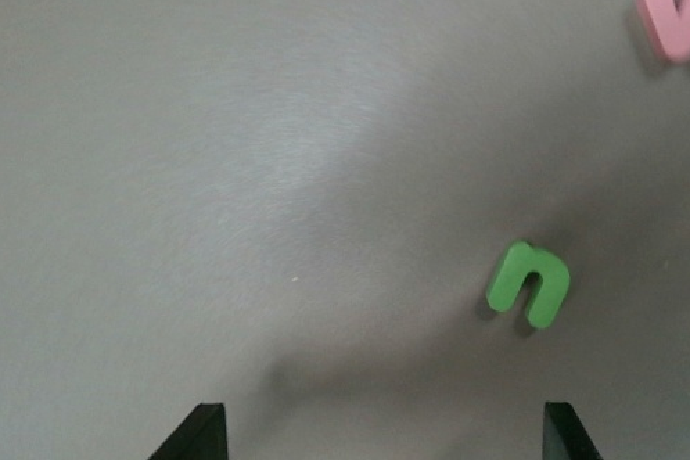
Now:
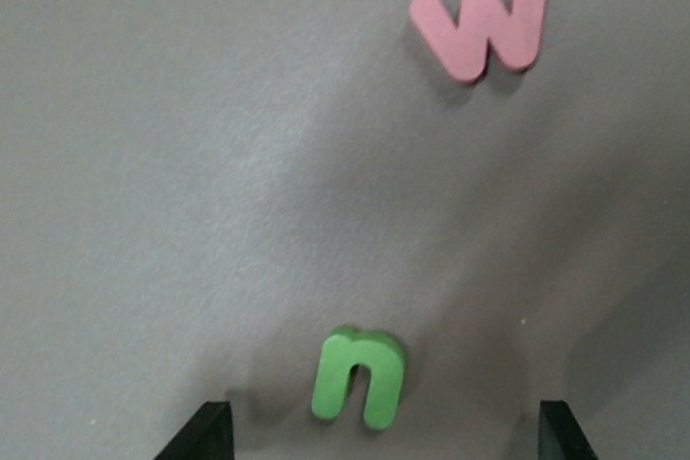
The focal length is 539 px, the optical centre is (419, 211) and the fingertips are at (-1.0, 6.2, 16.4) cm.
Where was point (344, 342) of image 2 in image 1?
[527, 251]
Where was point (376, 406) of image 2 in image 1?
[540, 308]
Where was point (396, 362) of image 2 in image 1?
[566, 275]
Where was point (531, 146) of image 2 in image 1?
out of view
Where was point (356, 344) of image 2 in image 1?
[536, 254]
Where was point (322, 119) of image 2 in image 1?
[544, 66]
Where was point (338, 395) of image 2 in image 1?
[512, 293]
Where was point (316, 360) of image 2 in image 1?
[501, 260]
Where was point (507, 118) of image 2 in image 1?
out of view
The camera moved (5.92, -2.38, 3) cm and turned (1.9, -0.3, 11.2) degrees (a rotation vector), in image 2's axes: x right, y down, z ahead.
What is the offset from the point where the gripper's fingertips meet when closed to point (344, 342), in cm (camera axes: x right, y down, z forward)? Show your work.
In image 1: (527, 251)
Lens distortion: small
Without the rotation = (527, 251) rotated by (-1.9, 0.3, -11.2) degrees = (538, 247)
Disparity in x = 538 - 344 = 194 px
Pixels from centre = 538 - 419 = 119 px
Depth = (focal length · move right - pixels from centre · move ahead) / disparity = (539 · 5.92 - 119 · 3) / 194 = (3190.88 - 357) / 194 = 2833.88 / 194 = 14.6 cm
Right of the camera = (x - centre x) · depth / focal length = (344 - 419) · 14.6 / 539 = -2.0 cm
Down from the camera = (y - centre y) · depth / focal length = (342 - 211) · 14.6 / 539 = 3.5 cm
Offset = (right, down, depth) - fingertips = (-2.0, 3.5, 14.6) - (-1.0, 6.2, 16.4) = (-1.0, -2.7, -1.8) cm
Between the fingers? no
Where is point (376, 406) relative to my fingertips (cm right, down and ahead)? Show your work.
In image 1: (540, 308)
Lens distortion: small
Without the rotation = (540, 308) rotated by (-1.9, 0.3, -11.2) degrees = (562, 301)
Disparity in x = 562 - 376 = 186 px
Pixels from centre = 562 - 419 = 143 px
Depth = (focal length · move right - pixels from centre · move ahead) / disparity = (539 · 5.92 - 143 · 3) / 186 = (3190.88 - 429) / 186 = 2761.88 / 186 = 14.8 cm
Right of the camera = (x - centre x) · depth / focal length = (376 - 419) · 14.8 / 539 = -1.2 cm
Down from the camera = (y - centre y) · depth / focal length = (406 - 211) · 14.8 / 539 = 5.4 cm
Offset = (right, down, depth) - fingertips = (-1.2, 5.4, 14.8) - (-1.0, 6.2, 16.4) = (-0.2, -0.8, -1.6) cm
Between the fingers? yes
